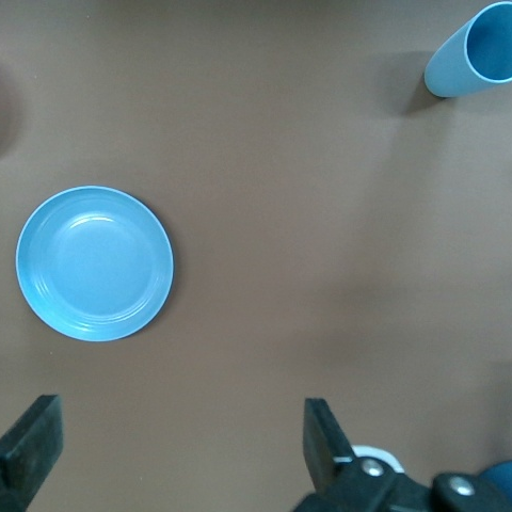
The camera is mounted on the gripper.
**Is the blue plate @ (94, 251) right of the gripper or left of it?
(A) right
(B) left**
(B) left

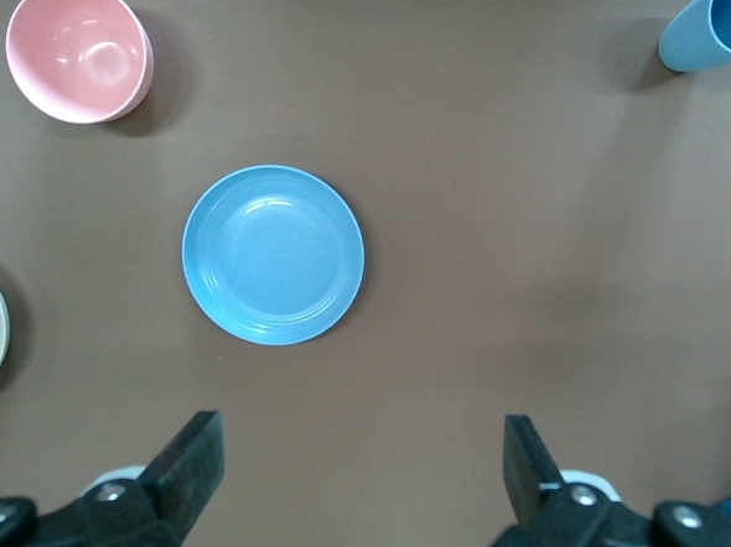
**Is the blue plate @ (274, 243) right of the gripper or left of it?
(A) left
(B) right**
(A) left

